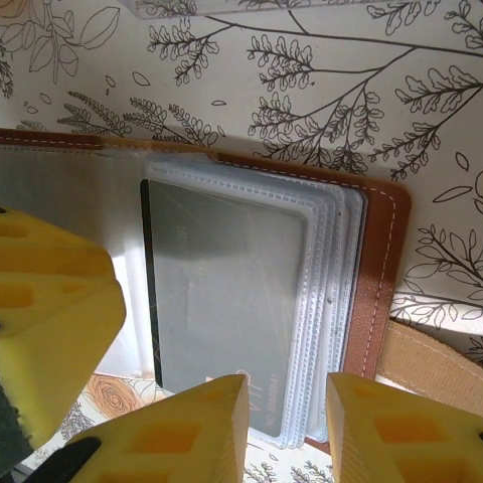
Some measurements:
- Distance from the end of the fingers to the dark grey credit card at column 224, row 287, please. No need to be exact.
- about 0.04 m
